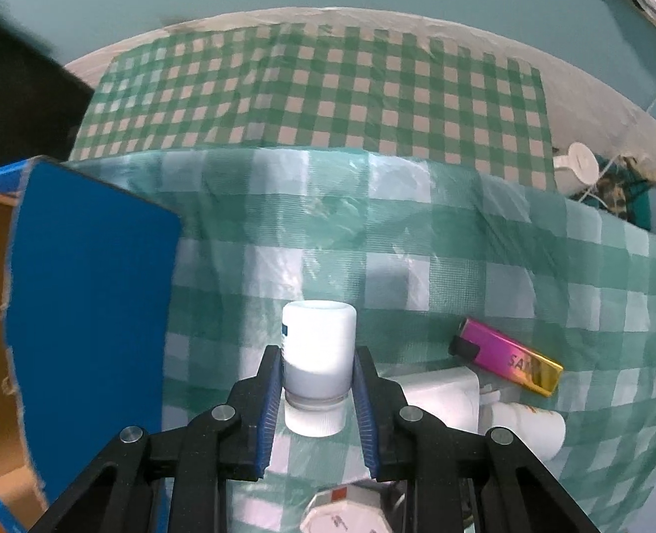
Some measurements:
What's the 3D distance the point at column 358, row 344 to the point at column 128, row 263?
Looks like 12.9 centimetres.
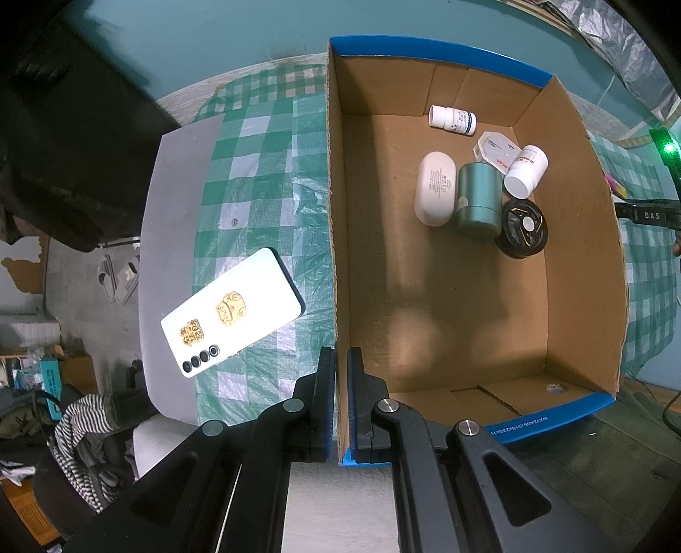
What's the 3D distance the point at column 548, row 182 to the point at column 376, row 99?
Looks like 20.3 centimetres.
